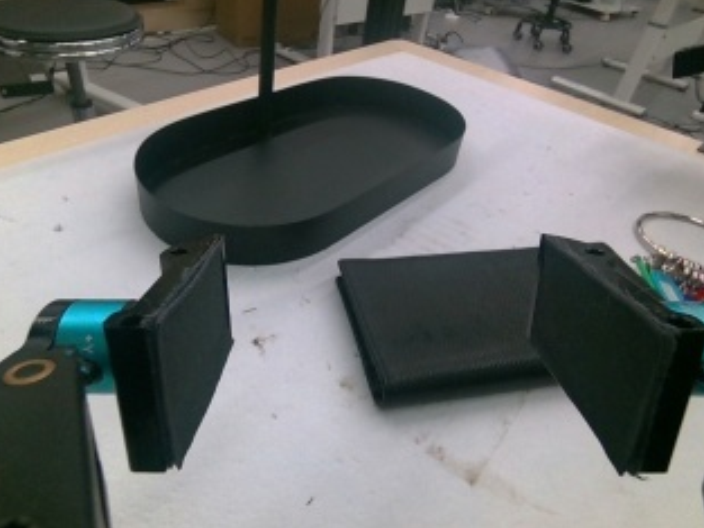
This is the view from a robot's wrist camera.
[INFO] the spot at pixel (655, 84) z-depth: 2885 mm
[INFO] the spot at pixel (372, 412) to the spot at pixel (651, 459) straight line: 160 mm
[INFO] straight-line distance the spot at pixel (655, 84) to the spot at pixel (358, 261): 3318 mm
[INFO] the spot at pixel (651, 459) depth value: 77 mm
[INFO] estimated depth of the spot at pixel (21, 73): 1766 mm
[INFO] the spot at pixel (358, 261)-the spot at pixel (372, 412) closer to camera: The spot at pixel (372, 412)
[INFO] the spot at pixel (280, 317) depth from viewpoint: 265 mm
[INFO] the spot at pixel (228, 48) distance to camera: 2429 mm
